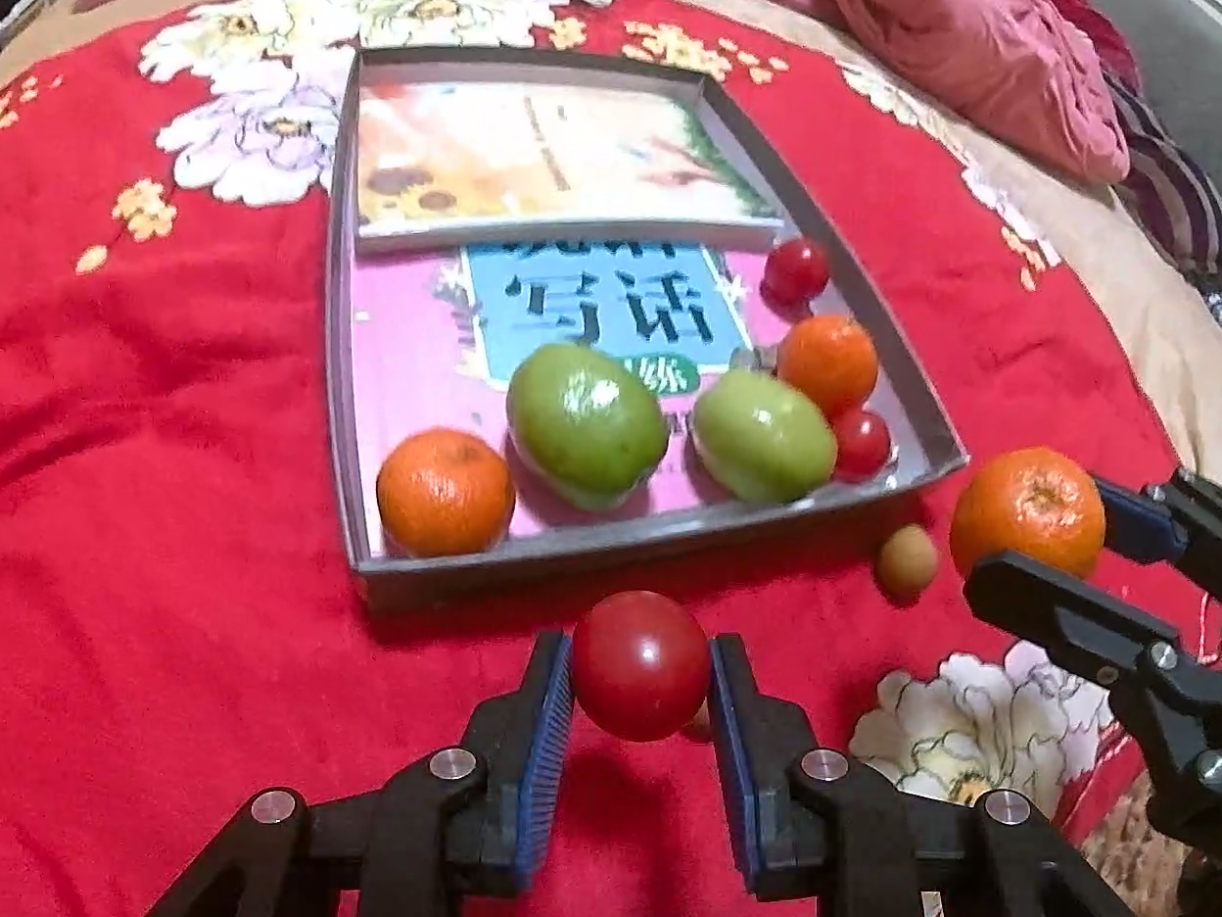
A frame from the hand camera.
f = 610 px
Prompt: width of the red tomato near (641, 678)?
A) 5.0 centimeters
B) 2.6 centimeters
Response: B

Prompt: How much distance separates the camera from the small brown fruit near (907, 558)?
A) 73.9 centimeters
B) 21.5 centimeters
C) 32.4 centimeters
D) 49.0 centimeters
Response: B

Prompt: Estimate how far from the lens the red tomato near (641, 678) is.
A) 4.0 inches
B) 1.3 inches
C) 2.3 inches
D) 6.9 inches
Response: A

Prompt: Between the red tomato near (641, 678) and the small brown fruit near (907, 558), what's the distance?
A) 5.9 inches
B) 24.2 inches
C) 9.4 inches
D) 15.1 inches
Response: A

